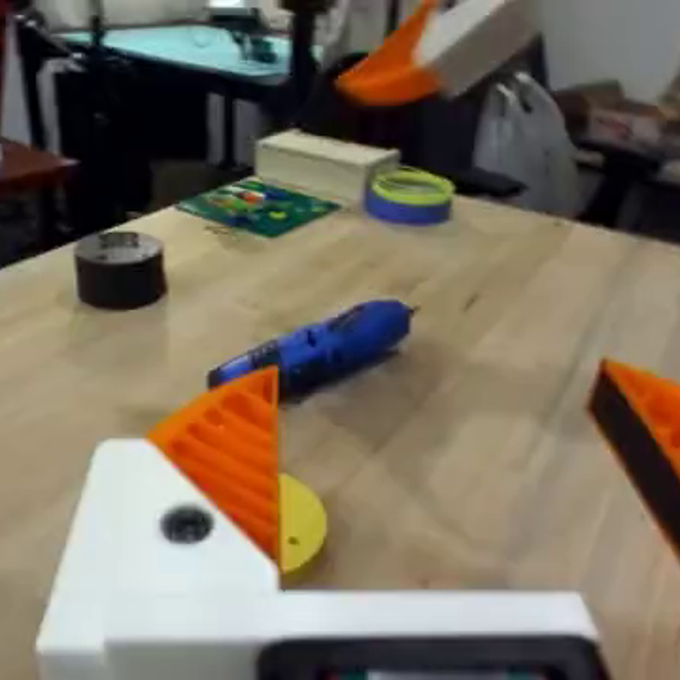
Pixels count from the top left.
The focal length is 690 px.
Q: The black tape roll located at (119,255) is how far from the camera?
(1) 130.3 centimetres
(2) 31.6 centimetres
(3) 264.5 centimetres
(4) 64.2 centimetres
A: (4) 64.2 centimetres
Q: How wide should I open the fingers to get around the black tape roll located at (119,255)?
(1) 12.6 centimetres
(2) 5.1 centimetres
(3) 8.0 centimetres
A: (3) 8.0 centimetres
